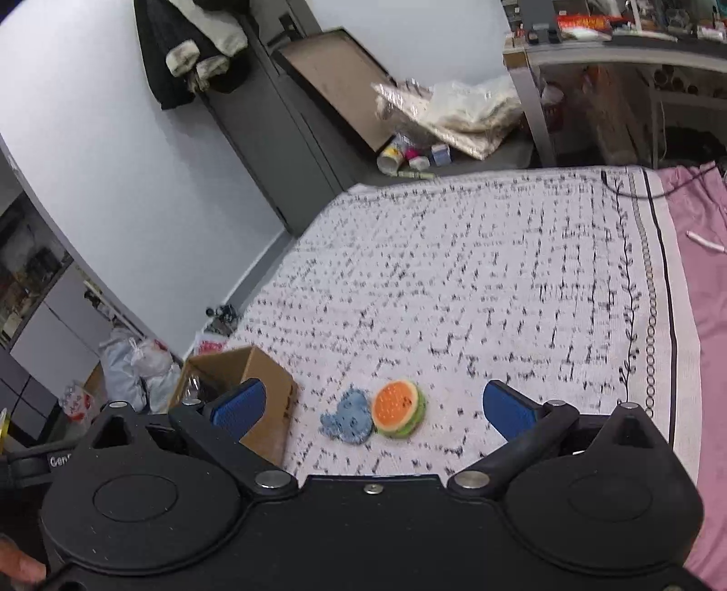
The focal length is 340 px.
### distance camera the burger plush at [400, 409]
Measure in centimeters. A rough figure will do. Digits only.
31

### Where in the image can you see the blue denim plush?
[347, 416]

### Relative to the camera, is the point at [538, 247] farther off than the point at [309, 127]?
No.

